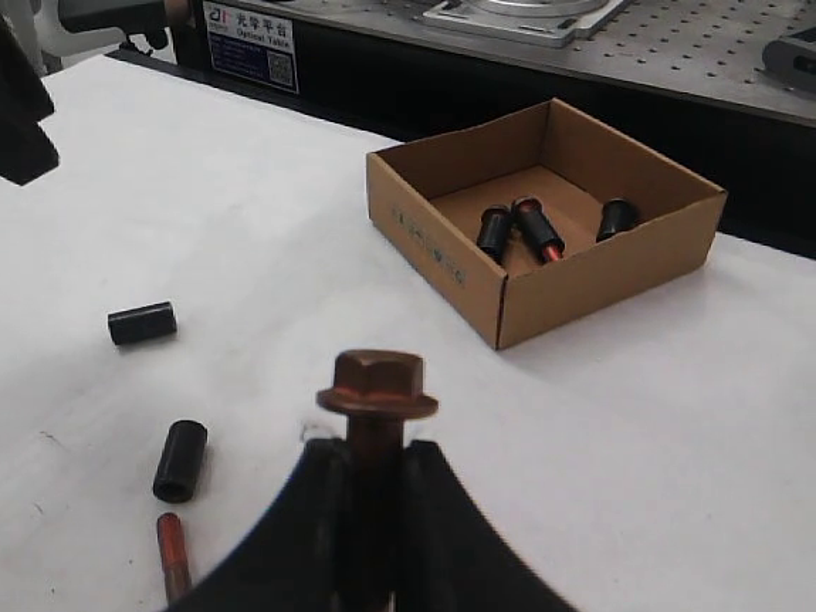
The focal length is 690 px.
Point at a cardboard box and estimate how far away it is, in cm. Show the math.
Location: (575, 291)
Edge pixels: (407, 260), (697, 175)
Apparent size = sqrt((697 - 407)**2 + (260 - 175)**2) = 302 px
Actual size ~ 16.8 cm
Depth = focal length * actual size / apparent size = 690 * 16.8 / 302 = 38.4 cm
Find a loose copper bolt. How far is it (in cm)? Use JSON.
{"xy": [173, 555], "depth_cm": 27.5}
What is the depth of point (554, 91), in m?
0.507
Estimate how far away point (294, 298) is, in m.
0.405
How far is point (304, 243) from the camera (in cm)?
44.8
